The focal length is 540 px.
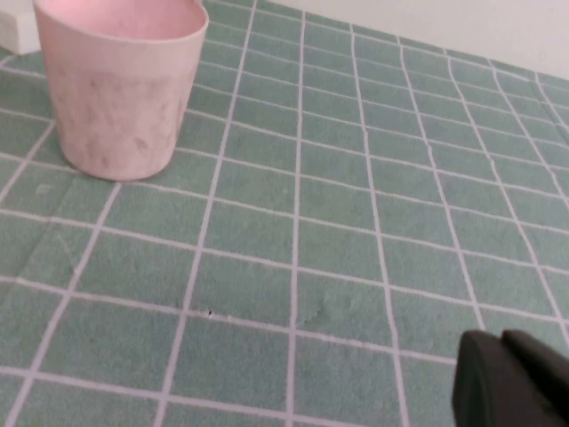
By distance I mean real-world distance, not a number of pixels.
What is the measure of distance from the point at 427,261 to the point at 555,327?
0.073m

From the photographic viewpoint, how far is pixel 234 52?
1.478 feet

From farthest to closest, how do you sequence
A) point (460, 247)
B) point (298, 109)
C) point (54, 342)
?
point (298, 109)
point (460, 247)
point (54, 342)

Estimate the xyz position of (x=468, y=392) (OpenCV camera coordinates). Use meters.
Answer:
(0.037, 0.033, 0.105)

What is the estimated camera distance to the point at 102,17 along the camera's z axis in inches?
11.31

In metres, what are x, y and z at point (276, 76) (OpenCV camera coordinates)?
(-0.002, -0.116, 0.435)

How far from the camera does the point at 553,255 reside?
337 mm

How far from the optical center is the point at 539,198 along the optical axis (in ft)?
1.267

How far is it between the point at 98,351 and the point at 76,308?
0.024 metres

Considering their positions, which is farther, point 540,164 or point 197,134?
point 540,164

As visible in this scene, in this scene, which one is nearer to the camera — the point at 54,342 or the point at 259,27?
the point at 54,342

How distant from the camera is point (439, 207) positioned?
0.347 m

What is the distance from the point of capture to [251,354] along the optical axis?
0.228 metres

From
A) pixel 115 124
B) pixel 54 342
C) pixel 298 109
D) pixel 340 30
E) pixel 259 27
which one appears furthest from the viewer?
pixel 340 30

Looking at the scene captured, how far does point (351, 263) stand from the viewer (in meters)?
0.286

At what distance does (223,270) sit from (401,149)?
0.193m

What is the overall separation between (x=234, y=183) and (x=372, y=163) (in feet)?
0.353

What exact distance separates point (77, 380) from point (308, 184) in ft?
0.589

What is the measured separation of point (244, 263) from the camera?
267mm

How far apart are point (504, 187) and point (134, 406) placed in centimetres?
29.9

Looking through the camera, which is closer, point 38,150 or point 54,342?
point 54,342

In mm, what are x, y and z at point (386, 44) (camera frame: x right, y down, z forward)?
(110, -180, 551)

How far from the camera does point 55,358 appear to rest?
0.206 meters
